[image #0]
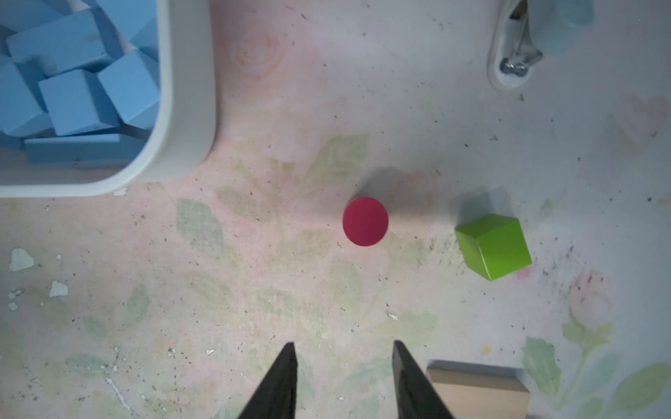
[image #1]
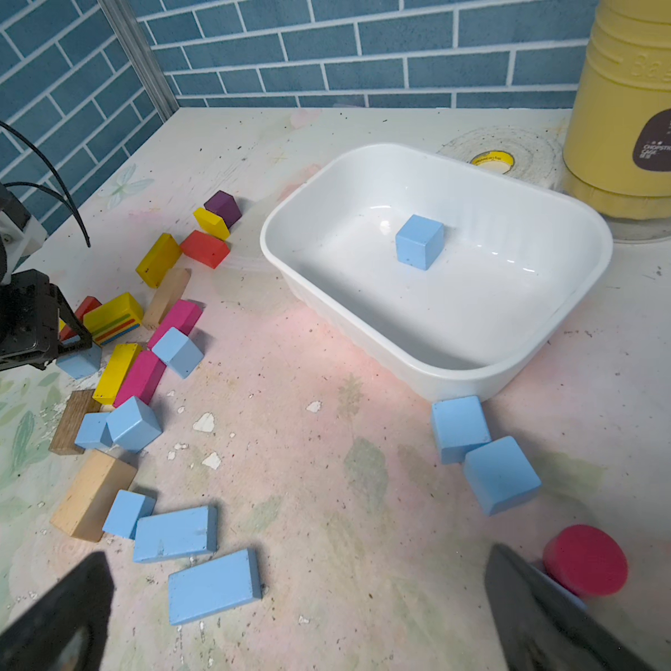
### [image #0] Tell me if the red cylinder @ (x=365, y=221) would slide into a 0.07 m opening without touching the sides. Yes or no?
Yes.

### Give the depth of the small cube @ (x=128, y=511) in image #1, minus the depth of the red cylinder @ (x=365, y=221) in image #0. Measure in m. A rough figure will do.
0.15 m.

